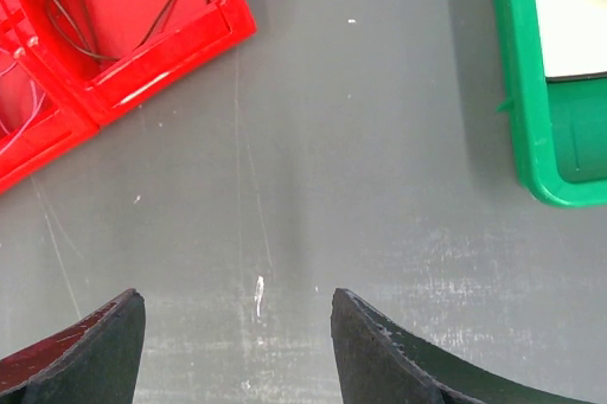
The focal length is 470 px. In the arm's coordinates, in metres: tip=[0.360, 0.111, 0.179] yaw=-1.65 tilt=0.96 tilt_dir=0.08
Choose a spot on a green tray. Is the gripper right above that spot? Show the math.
Green tray: pixel (569, 126)
Where the gripper would land: (293, 284)
Offset right in the image ≈ 0.166 m
Offset up in the image ≈ 0.095 m
Image right, in the arm's axes = (cos(yaw), sin(yaw)) = (cos(-1.65), sin(-1.65)) = (-0.079, -0.997)
Image up, in the arm's axes = (-sin(yaw), cos(yaw)) = (0.997, -0.079)
Move = offset right × image right + offset up × image up = 0.166 × (-0.079, -0.997) + 0.095 × (0.997, -0.079) = (0.082, -0.173) m
New position = tip + move = (0.360, 0.111) + (0.082, -0.173) = (0.442, -0.062) m
Length of the move = √(0.082² + (-0.173)²) = 0.191 m
Lined up (within 0.02 m)? 0.191 ≥ 0.02, so no
